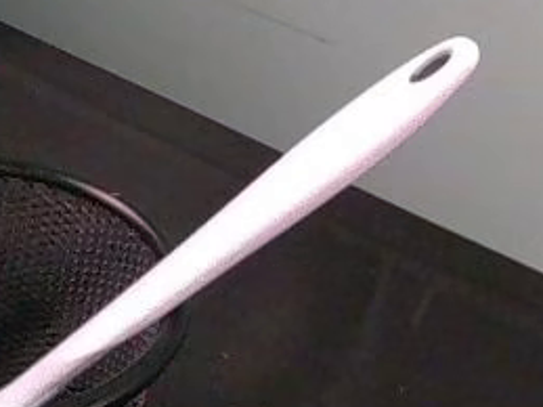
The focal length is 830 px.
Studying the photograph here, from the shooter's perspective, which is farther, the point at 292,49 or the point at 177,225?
the point at 292,49

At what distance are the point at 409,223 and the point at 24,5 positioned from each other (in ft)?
1.950

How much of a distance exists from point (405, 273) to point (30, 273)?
8.13 inches

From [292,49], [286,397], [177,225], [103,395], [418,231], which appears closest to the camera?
[103,395]

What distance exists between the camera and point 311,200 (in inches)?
7.10

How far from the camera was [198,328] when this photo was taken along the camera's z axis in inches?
13.70

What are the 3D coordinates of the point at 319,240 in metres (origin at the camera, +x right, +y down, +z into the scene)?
(0.024, 0.017, 0.402)

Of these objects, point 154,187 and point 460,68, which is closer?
point 460,68

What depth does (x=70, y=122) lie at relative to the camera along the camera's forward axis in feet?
1.414

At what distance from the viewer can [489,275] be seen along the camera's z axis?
407mm

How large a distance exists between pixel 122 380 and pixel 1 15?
0.790 meters

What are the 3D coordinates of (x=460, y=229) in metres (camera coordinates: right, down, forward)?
(0.181, 0.025, 0.779)

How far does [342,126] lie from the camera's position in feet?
0.590

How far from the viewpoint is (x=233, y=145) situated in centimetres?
44.1

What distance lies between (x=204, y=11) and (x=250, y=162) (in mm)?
395

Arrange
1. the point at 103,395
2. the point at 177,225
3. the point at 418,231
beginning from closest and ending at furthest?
the point at 103,395 → the point at 177,225 → the point at 418,231

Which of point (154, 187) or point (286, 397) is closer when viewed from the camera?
point (286, 397)

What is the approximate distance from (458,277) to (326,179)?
0.787 feet

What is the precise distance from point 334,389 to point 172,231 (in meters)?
0.106

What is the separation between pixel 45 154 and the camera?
0.410m

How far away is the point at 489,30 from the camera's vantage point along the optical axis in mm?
684

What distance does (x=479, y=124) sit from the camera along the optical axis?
2.380 feet

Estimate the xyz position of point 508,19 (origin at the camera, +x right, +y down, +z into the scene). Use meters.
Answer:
(0.201, -0.155, 0.673)
